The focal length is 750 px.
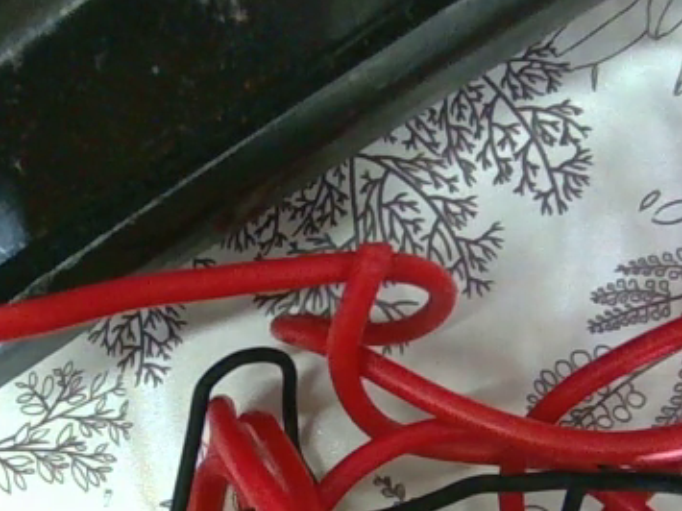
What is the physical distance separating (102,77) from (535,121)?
0.183ft

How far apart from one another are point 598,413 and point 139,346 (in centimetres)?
5.9

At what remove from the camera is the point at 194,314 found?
9.9cm

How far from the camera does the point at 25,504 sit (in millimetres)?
98

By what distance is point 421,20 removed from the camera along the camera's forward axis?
66 millimetres

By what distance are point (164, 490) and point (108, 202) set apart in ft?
0.151

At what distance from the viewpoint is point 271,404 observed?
96 mm

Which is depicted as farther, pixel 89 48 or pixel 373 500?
pixel 373 500

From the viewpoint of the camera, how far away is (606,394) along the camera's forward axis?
0.091 metres

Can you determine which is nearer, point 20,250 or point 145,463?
point 20,250

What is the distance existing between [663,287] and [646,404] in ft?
0.046

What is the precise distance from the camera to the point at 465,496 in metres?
0.086

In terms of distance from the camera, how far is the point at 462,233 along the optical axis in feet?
0.316

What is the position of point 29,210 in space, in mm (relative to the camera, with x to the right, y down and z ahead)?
(-28, -4, 66)

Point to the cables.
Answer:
(540, 438)

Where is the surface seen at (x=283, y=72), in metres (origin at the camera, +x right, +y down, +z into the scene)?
(-0.005, -0.016, 0.067)

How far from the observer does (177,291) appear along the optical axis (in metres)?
0.067
